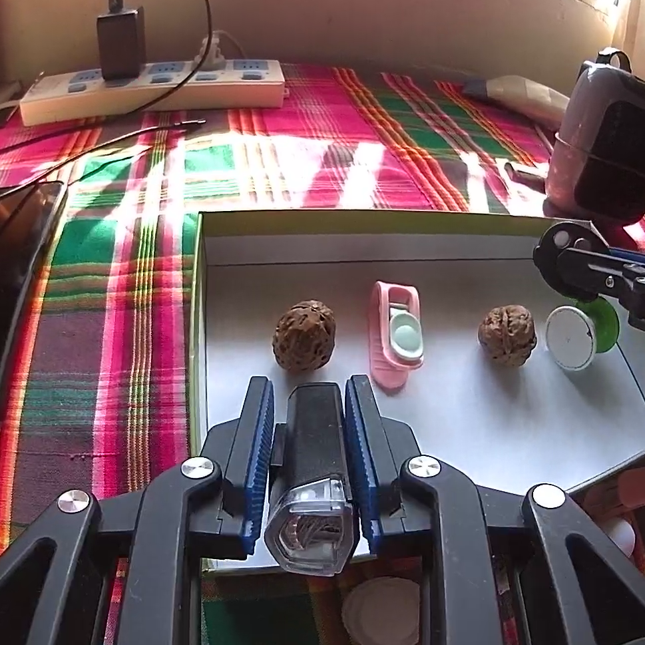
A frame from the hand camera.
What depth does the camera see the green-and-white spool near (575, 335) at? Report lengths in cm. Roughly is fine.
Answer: About 17 cm.
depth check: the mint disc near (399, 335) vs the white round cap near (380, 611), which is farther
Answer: The mint disc.
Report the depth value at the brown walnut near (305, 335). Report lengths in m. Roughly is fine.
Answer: About 0.15 m.
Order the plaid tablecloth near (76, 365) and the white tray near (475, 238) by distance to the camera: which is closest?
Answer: The plaid tablecloth.
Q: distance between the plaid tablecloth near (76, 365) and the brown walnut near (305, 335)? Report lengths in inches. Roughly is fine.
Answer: About 4 in.
